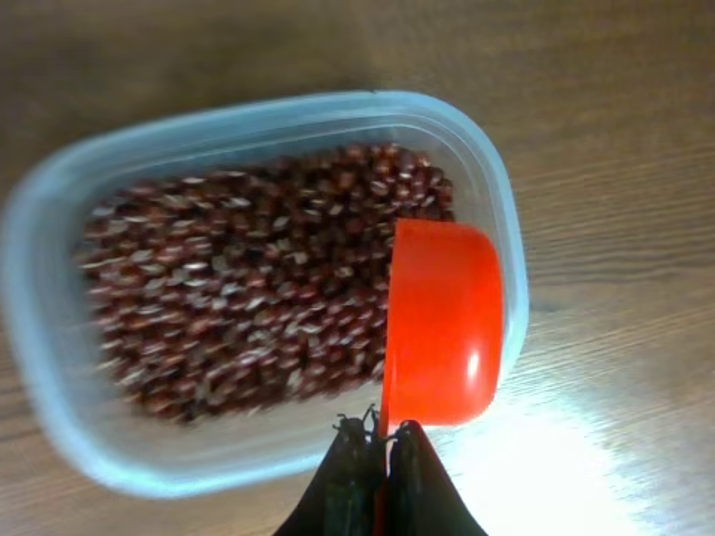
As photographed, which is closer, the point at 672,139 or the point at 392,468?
the point at 392,468

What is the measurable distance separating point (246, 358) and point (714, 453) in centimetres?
28.1

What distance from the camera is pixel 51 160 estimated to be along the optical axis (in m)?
0.212

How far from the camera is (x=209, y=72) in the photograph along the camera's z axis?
0.712 ft

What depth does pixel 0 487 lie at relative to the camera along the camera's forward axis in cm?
22.1

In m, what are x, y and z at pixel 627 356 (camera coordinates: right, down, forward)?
(0.151, 0.049, 0.258)

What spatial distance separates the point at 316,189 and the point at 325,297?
40 millimetres

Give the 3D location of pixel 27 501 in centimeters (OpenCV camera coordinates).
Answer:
(-14.5, 10.3, 22.3)

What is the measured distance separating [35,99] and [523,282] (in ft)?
0.693

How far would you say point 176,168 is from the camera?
6.45 inches

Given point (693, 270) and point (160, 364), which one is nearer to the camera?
point (160, 364)

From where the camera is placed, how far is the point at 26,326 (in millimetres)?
148

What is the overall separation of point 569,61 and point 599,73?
1.8 centimetres

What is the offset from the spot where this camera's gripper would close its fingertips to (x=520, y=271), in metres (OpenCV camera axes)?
(0.051, -0.033, 0.072)

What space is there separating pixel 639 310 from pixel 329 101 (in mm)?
209

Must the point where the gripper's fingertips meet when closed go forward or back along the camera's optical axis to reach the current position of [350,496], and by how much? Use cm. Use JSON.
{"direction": "back", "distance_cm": 3.0}

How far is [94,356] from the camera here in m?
0.165

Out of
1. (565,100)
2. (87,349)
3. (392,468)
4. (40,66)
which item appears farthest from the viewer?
(565,100)

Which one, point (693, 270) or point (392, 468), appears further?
point (693, 270)

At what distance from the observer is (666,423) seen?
0.266 meters

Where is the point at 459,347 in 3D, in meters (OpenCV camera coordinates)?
(0.021, 0.016, 0.098)

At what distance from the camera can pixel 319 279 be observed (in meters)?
0.179

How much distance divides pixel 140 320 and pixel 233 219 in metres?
0.047

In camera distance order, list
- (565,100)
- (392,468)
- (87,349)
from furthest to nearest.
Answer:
(565,100) > (87,349) > (392,468)

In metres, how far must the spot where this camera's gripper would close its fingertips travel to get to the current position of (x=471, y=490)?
0.186

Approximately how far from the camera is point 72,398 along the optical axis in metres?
0.154

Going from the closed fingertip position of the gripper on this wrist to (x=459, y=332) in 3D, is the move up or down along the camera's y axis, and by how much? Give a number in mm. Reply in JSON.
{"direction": "up", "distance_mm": 21}
